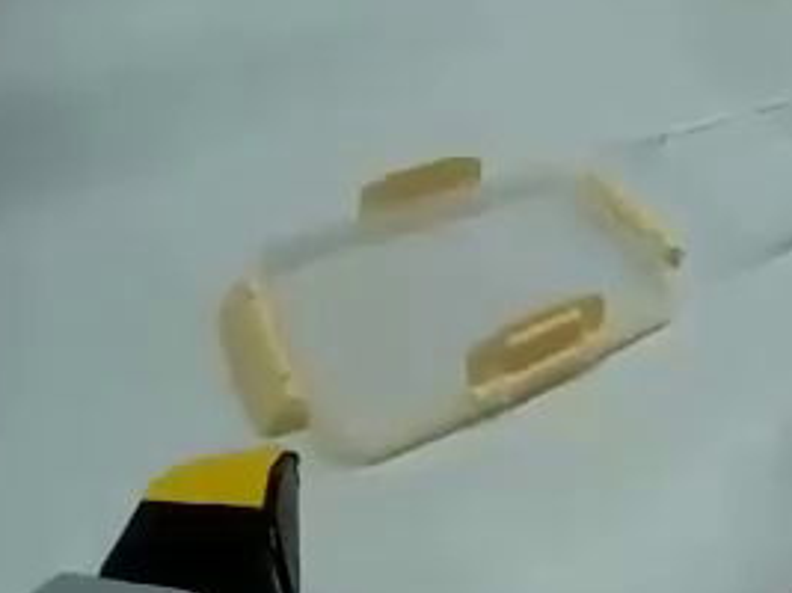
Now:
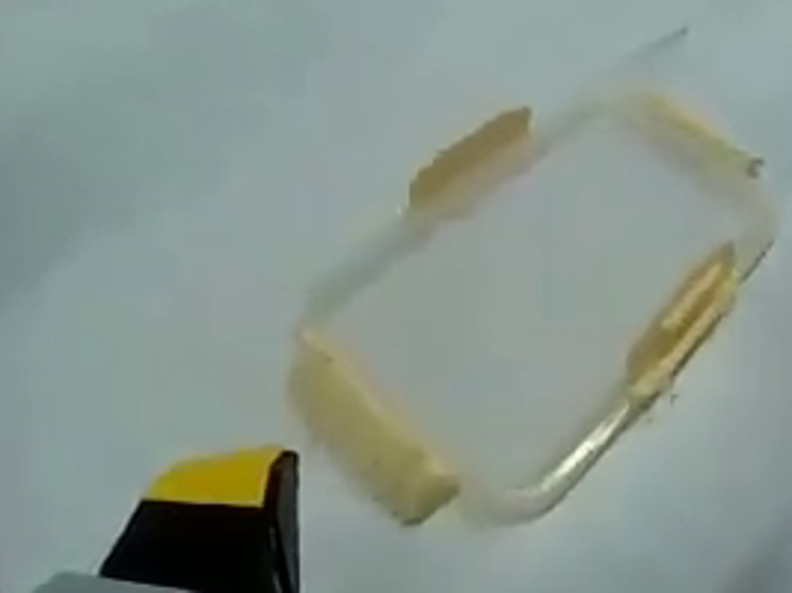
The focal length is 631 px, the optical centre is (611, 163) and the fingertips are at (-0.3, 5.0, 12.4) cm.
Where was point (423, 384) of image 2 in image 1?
[319, 340]
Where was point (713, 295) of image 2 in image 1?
[572, 337]
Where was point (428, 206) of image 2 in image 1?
[378, 214]
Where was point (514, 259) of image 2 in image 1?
[433, 274]
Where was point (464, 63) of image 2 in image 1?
[460, 120]
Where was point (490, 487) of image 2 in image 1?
[343, 433]
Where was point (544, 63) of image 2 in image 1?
[528, 135]
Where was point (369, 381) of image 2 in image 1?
[278, 325]
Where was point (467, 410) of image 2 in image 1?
[345, 369]
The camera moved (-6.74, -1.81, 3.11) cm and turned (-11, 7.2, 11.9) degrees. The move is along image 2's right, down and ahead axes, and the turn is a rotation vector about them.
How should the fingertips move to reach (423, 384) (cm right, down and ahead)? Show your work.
Same point in image 1: (319, 340)
Lens distortion: too large to triangulate
Depth ≈ 18.5 cm
Right of the camera ≈ -6.0 cm
Down from the camera ≈ 7.0 cm
Offset = (right, down, depth) - fingertips = (-6.0, 7.0, 18.5) - (-0.3, 5.0, 12.4) = (-5.7, 2.0, 6.1) cm
If I closed now, would that point be between the fingertips? no
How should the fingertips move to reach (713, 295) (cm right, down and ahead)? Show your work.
Same point in image 1: (572, 337)
Lens distortion: small
With the camera's turn undone = (572, 337) rotated by (11, -7.2, -11.9) degrees = (518, 226)
Disparity in x = 518 - 713 = -195 px
Pixels from centre = 518 - 611 = -93 px
Depth = (focal length × move right - pixels from centre × move ahead) / disparity = (631 × (-6.74) - (-93) × 3.11) / (-195) = (-4252.94 - (-289.23)) / (-195) = -3963.71 / (-195) = 20.3 cm
Right of the camera = (x - centre x) × depth / focal length = (713 - 611) × 20.3 / 631 = 3.3 cm
Down from the camera = (y - centre y) × depth / focal length = (295 - 163) × 20.3 / 631 = 4.2 cm
Offset = (right, down, depth) - fingertips = (3.3, 4.2, 20.3) - (-0.3, 5.0, 12.4) = (3.6, -0.8, 7.9) cm
If I closed now, would that point be between the fingertips? no
